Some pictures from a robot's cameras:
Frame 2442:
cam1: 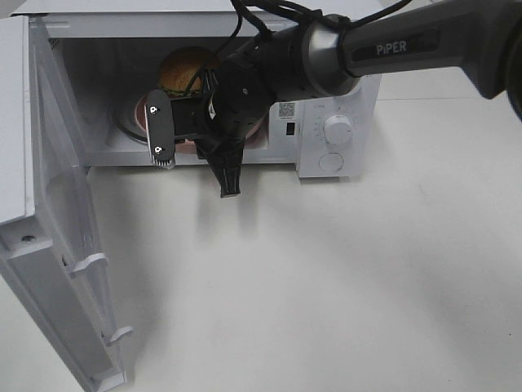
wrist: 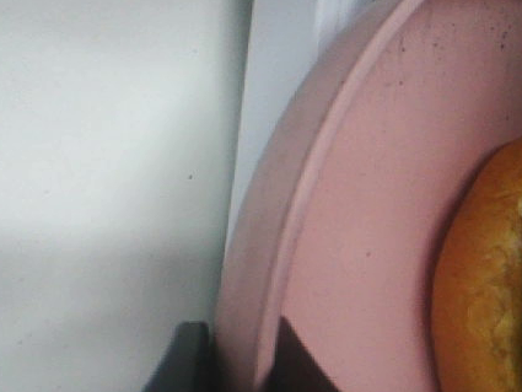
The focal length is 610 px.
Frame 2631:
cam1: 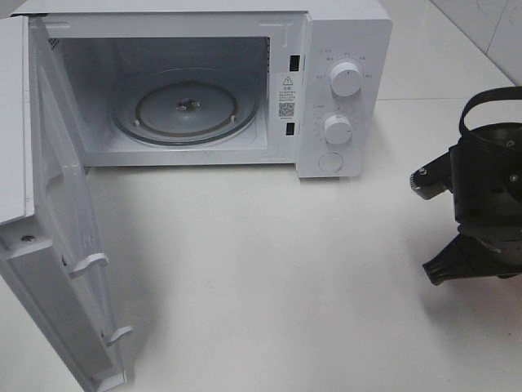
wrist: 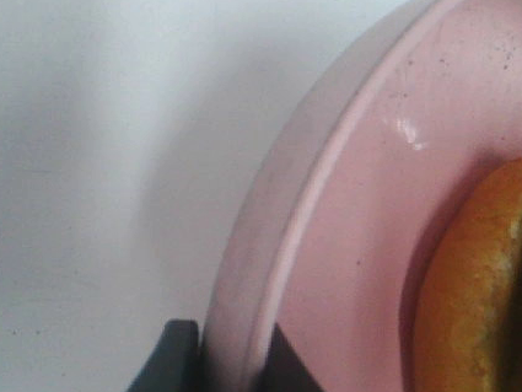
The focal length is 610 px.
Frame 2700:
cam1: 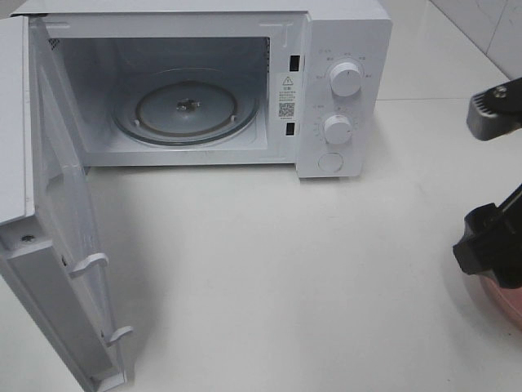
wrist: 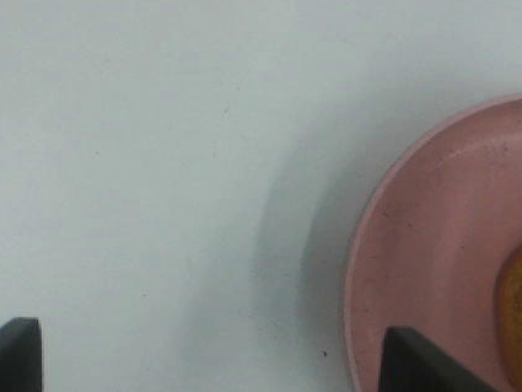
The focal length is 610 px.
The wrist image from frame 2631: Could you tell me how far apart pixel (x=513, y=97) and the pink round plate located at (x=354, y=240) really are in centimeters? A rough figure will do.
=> 7 cm
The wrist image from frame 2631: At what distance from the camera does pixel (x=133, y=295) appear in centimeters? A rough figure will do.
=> 19 cm
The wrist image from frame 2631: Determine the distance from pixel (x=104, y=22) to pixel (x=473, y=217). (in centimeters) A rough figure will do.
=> 12 cm
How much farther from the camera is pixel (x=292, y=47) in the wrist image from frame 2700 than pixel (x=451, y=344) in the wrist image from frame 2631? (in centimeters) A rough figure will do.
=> 14 cm
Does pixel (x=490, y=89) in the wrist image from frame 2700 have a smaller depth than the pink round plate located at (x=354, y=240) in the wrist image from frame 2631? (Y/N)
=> N
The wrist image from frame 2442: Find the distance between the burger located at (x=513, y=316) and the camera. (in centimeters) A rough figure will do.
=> 16 cm
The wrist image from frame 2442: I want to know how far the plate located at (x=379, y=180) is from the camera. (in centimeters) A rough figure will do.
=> 16 cm
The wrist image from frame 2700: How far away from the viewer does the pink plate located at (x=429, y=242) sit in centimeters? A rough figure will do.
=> 28 cm
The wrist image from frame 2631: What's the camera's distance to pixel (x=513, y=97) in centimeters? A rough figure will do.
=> 18 cm
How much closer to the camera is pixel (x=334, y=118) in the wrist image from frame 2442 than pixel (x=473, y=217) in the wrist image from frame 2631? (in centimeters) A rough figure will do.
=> 6 cm
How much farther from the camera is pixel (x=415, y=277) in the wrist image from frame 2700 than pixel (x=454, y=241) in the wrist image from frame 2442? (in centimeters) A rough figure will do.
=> 11 cm
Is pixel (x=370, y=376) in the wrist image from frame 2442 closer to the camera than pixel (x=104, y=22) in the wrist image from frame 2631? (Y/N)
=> Y
